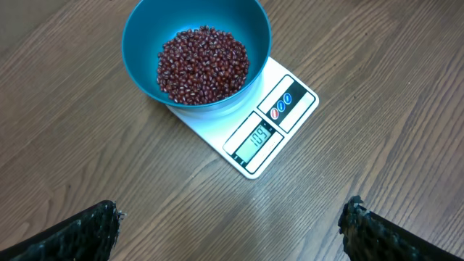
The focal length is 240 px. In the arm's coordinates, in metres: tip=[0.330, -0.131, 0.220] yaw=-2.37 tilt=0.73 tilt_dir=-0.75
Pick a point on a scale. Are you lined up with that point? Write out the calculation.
Scale: at (249, 129)
Going straight down, the gripper lands at: (239, 203)
Error right in the picture ≈ 0.014 m
Error up in the picture ≈ 0.096 m
Picture right, in the arm's axes = (cos(yaw), sin(yaw)) = (cos(-2.37), sin(-2.37)) = (-0.717, -0.697)
Picture up, in the arm's axes = (-sin(yaw), cos(yaw)) = (0.697, -0.717)
Move = error right × picture right + error up × picture up = 0.014 × (-0.717, -0.697) + 0.096 × (0.697, -0.717) = (0.057, -0.079) m
Target = tip + move = (0.330, -0.131) + (0.057, -0.079) = (0.387, -0.210) m
Length of the move = √(0.057² + (-0.079)²) = 0.097 m
Lined up (within 0.02 m)? 0.097 ≥ 0.02, so no
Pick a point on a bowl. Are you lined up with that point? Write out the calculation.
Bowl: at (160, 18)
Going straight down, the gripper lands at: (239, 203)
Error right in the picture ≈ -0.100 m
Error up in the picture ≈ 0.228 m
Picture right, in the arm's axes = (cos(yaw), sin(yaw)) = (cos(-2.37), sin(-2.37)) = (-0.717, -0.697)
Picture up, in the arm's axes = (-sin(yaw), cos(yaw)) = (0.697, -0.717)
Move = error right × picture right + error up × picture up = -0.100 × (-0.717, -0.697) + 0.228 × (0.697, -0.717) = (0.231, -0.094) m
Target = tip + move = (0.330, -0.131) + (0.231, -0.094) = (0.561, -0.225) m
Length of the move = √(0.231² + (-0.094)²) = 0.249 m
Lined up (within 0.02 m)? 0.249 ≥ 0.02, so no
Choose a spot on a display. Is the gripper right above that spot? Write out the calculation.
Display: at (255, 141)
Going straight down, the gripper lands at: (239, 203)
Error right in the picture ≈ 0.022 m
Error up in the picture ≈ 0.079 m
Picture right, in the arm's axes = (cos(yaw), sin(yaw)) = (cos(-2.37), sin(-2.37)) = (-0.717, -0.697)
Picture up, in the arm's axes = (-sin(yaw), cos(yaw)) = (0.697, -0.717)
Move = error right × picture right + error up × picture up = 0.022 × (-0.717, -0.697) + 0.079 × (0.697, -0.717) = (0.039, -0.072) m
Target = tip + move = (0.330, -0.131) + (0.039, -0.072) = (0.369, -0.203) m
Length of the move = √(0.039² + (-0.072)²) = 0.082 m
Lined up (within 0.02 m)? 0.082 ≥ 0.02, so no
